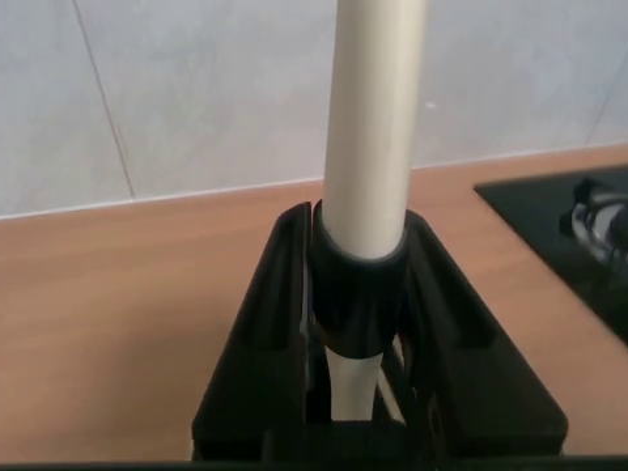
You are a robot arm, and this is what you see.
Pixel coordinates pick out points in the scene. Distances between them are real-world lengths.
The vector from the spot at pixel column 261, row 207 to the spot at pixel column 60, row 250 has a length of 10.1 inches.
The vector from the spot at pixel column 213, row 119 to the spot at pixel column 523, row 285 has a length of 18.4 inches.
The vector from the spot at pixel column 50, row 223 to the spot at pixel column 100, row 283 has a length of 5.7 inches.
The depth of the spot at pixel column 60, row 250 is 20.3 inches.
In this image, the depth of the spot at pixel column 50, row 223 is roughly 21.8 inches.
